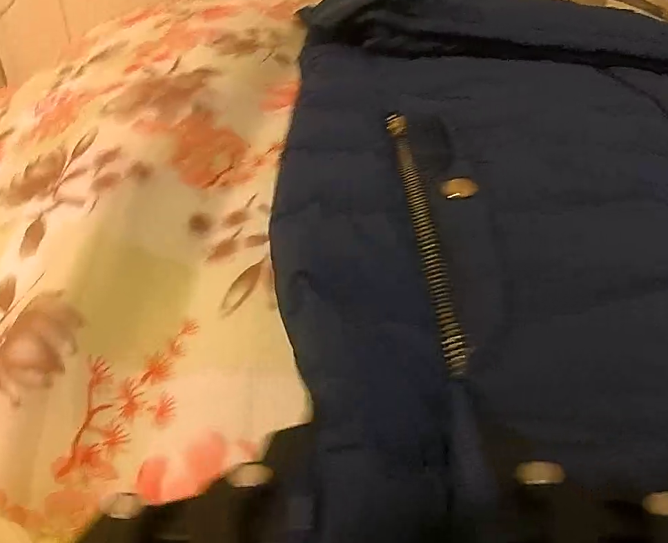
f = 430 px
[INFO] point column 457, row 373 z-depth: 11.2 cm
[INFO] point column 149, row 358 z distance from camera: 15.3 cm
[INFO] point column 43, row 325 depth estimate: 14.0 cm
